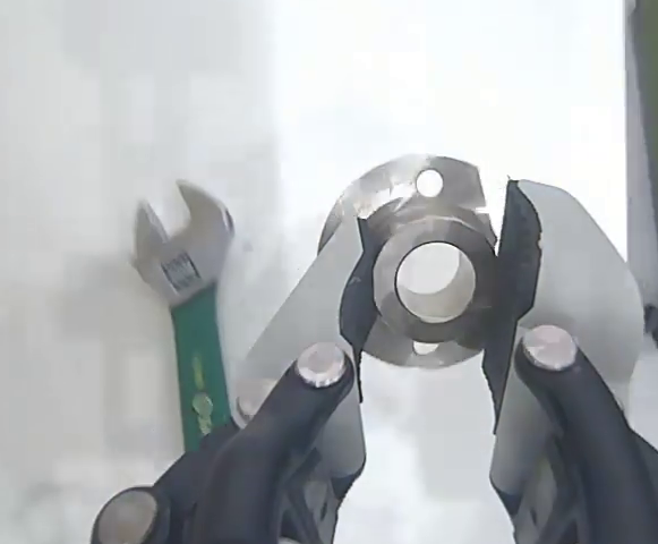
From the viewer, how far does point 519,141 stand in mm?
222

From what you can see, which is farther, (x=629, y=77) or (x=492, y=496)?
(x=629, y=77)

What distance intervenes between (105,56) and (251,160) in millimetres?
75

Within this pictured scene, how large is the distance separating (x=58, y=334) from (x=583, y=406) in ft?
0.77

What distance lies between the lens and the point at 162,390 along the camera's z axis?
0.25 m

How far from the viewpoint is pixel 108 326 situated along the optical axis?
252 mm

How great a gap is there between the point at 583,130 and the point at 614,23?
0.05m

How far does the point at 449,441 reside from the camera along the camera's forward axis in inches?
9.26

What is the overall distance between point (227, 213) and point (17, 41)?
115 millimetres

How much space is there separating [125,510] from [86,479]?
204 mm

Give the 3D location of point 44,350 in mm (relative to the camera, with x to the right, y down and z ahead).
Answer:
(-121, 33, 257)

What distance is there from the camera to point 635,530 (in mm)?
60

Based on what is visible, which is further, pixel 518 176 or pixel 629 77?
pixel 629 77

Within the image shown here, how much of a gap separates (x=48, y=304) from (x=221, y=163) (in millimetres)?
94

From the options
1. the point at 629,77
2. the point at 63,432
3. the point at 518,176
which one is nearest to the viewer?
the point at 518,176

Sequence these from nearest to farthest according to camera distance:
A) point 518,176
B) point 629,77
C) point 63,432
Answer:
point 518,176, point 63,432, point 629,77

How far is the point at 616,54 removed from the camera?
214mm

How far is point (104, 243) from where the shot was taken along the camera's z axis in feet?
0.82

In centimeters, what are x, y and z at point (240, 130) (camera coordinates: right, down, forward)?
(-4.0, -5.9, 23.8)

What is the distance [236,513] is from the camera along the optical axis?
7.0cm

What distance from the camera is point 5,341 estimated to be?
0.26 m

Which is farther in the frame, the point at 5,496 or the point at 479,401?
the point at 5,496

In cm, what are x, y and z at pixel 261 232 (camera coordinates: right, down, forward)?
(-3.1, -1.6, 24.0)
